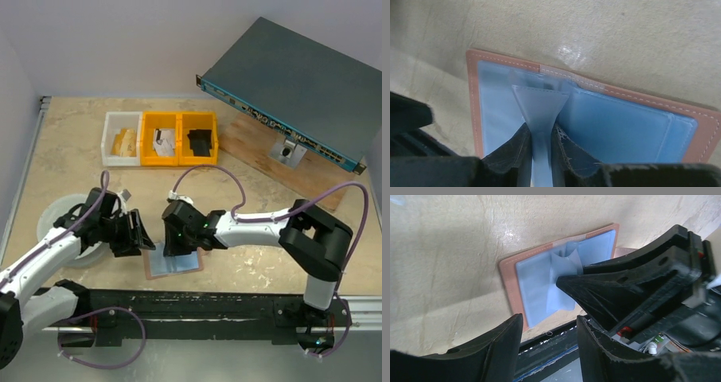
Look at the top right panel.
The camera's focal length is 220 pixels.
Is the spot at <593, 6> further away from the camera than the pale blue inner leaf near <539, 105>?
no
In this photo, does the spot at <539, 176> lie less than 8 cm from the point the shot was taken from?
no
How far apart, point to point, are the spot at <487, 131> and the pale blue inner leaf near <539, 105>?
6.9 cm
